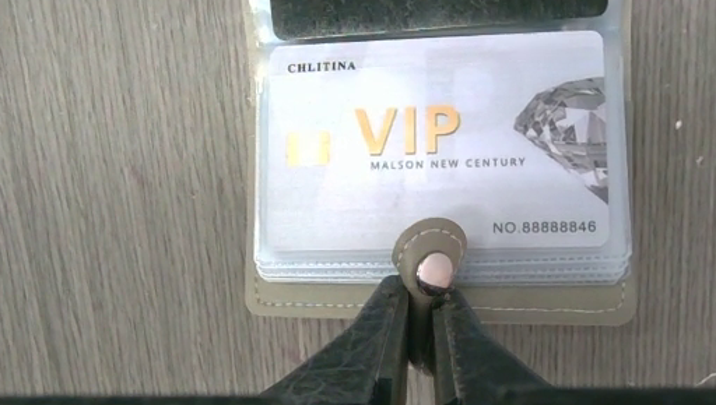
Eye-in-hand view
Question: closer one? the point at 625,155 / the point at 90,310
1) the point at 90,310
2) the point at 625,155
Answer: 2

Question: Depth reading at the point at 31,249?
1) 16.9 in
2) 36.0 in
3) 3.8 in
4) 8.0 in
Answer: 4

Question: how far away is the point at 557,112 from the camera in this shot
1) 5.8 in
2) 3.4 in
3) 2.0 in
4) 1.2 in
Answer: 1

Question: What's the z-distance of the point at 659,341 from the camera?
1) 6.7 in
2) 4.6 in
Answer: 1

Question: The point at 625,155 is how far from the point at 90,310?
1) 49.2 in
2) 6.6 in
3) 25.2 in
4) 13.0 in
Answer: 2

Question: Is the point at 537,46 farther from the camera than the point at 151,24?
1) Yes
2) No
Answer: 2

Question: Measure how far the point at 31,249 and the point at 659,341 are from each other.
1) 12.6 in
2) 4.7 in
3) 20.7 in
4) 7.7 in
Answer: 4

Question: How far from the point at 557,112 is the point at 151,24?
1) 4.6 in
2) 15.4 in
3) 8.4 in
4) 2.5 in
Answer: 1

